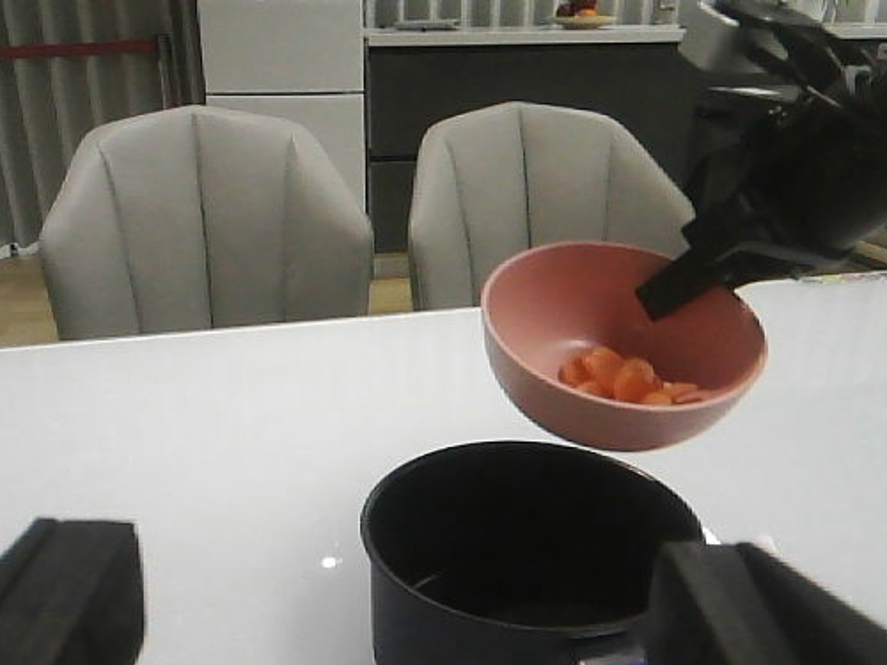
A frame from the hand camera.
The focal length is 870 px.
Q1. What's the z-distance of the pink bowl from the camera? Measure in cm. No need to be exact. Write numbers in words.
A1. forty-seven centimetres

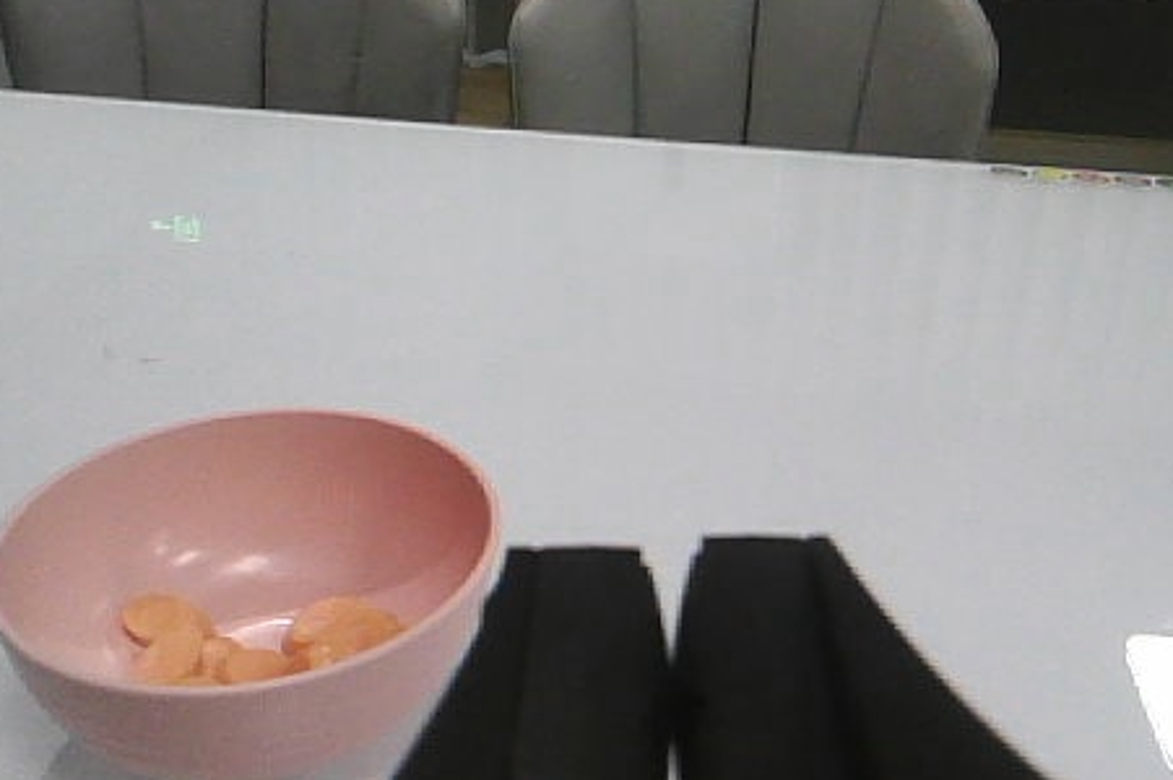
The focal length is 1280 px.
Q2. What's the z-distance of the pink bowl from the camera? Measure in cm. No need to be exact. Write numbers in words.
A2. forty centimetres

